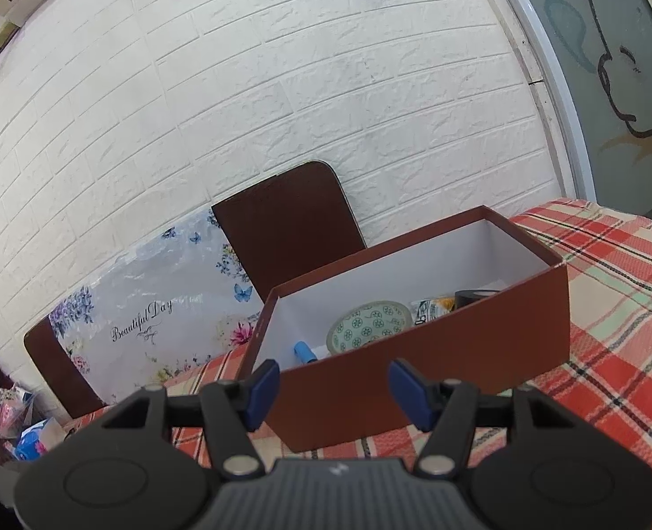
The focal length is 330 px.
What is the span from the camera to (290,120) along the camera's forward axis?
0.518m

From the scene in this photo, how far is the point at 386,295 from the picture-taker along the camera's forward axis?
400 mm

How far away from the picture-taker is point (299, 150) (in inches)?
20.92

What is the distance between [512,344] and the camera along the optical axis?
0.217 m

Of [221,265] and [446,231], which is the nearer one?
[446,231]

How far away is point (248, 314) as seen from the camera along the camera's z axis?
22.24 inches

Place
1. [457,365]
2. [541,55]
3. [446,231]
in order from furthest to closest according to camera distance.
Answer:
[541,55]
[446,231]
[457,365]

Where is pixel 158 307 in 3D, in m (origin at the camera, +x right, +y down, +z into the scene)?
(-0.305, 0.073, 0.546)

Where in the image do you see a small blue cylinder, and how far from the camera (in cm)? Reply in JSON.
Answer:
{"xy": [305, 351], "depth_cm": 37.4}

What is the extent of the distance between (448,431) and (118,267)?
0.621m

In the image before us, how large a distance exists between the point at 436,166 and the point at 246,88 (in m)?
0.361

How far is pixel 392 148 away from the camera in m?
0.544

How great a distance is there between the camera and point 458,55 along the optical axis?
19.91 inches

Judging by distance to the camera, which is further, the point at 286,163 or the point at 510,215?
the point at 510,215

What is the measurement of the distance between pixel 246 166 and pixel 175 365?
1.292 ft

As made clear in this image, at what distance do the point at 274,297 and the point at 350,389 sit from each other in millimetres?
187

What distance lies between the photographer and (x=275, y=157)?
530 mm

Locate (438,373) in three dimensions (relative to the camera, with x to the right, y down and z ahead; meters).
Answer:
(0.085, 0.080, 0.229)
